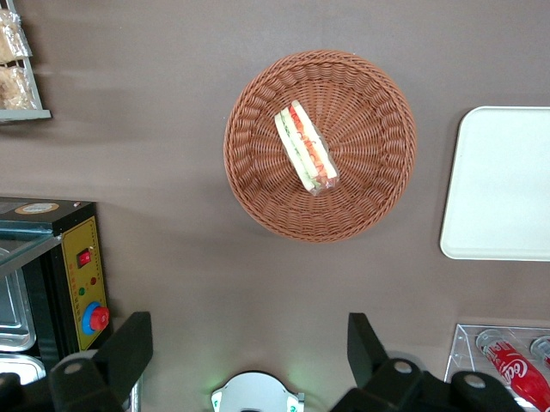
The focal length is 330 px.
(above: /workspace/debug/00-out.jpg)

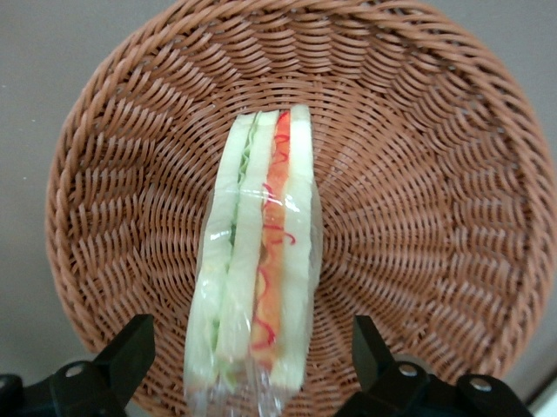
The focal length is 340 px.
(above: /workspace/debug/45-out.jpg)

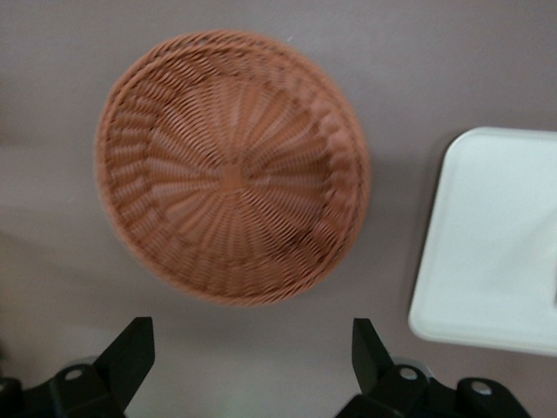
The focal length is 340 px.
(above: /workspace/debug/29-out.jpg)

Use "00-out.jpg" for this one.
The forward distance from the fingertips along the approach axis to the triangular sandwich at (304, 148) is 32 cm.
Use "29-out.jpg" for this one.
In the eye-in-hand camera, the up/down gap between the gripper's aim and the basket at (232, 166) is 7 cm up.
